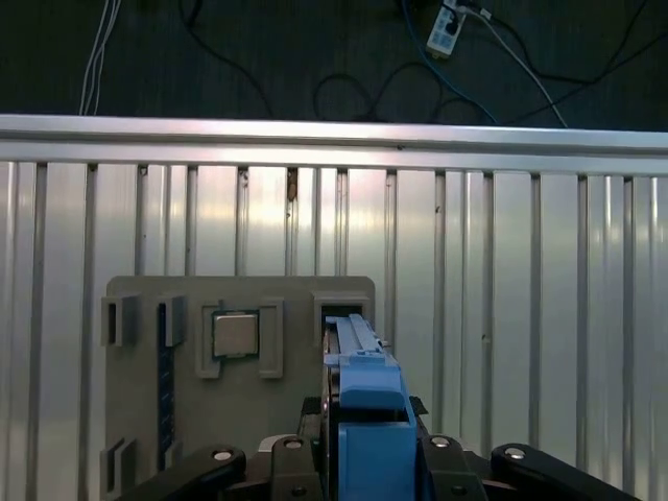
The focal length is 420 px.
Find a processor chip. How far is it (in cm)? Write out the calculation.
Pixel: (237, 334)
Edges: (235, 311), (235, 357)
Apparent size = 357 - 311 = 46 px
Physical size ≈ 3.4 cm
Depth = focal length · physical size / apparent size = 420 · 3.4 / 46 = 31.0 cm
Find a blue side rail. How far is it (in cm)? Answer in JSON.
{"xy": [367, 412], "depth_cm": 11.9}
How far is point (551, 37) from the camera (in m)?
1.217
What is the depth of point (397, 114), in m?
1.194
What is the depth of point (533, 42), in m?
1.214
